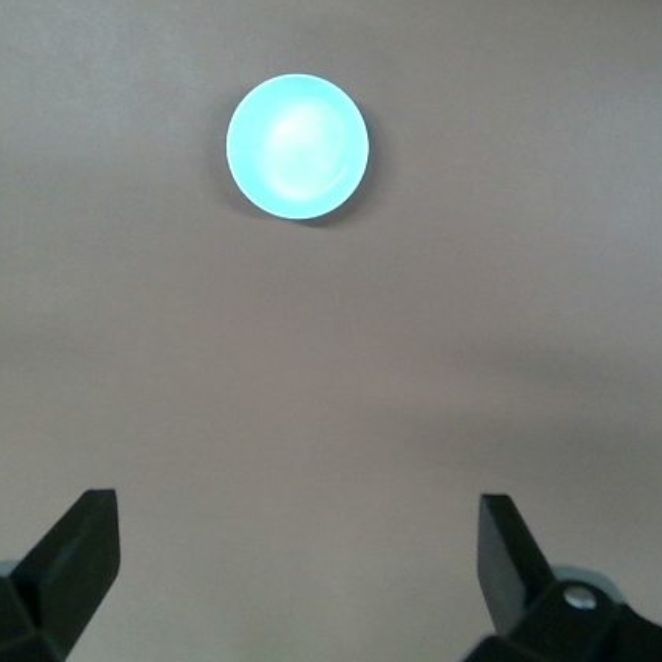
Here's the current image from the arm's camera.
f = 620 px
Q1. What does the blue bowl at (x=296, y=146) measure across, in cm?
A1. 12.4

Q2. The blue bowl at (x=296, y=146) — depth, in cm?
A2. 55.0

